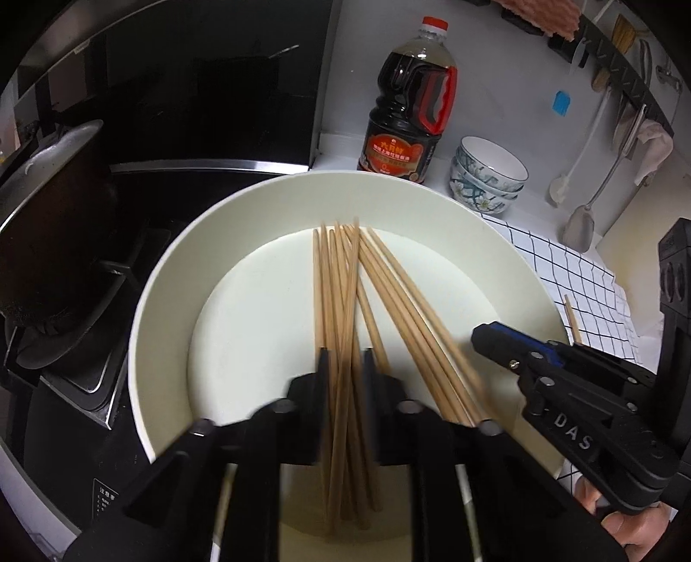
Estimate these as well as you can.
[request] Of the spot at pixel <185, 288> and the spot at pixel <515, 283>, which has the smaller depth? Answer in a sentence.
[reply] The spot at pixel <185, 288> is closer.
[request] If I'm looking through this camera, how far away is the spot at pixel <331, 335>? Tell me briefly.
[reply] 17.4cm from the camera.
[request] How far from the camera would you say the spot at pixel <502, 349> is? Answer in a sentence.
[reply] The depth is 12.4cm.
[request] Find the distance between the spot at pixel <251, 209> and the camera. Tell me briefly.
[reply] Close to 19.0cm.
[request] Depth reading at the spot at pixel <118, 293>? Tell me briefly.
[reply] 15.2cm.
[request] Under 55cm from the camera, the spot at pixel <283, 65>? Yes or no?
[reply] Yes
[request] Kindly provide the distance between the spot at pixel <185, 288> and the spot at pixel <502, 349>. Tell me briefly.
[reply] Looks like 19.7cm.
